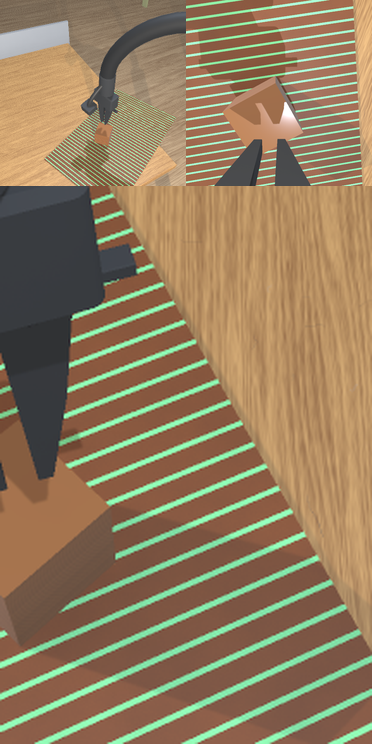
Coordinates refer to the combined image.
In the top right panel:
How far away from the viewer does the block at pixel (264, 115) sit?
About 16.0 cm from the camera.

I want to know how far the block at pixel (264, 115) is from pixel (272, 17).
It comes to 11.4 cm.

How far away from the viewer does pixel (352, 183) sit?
24.7 cm, roughly.

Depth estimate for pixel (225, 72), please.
Around 20.7 cm.

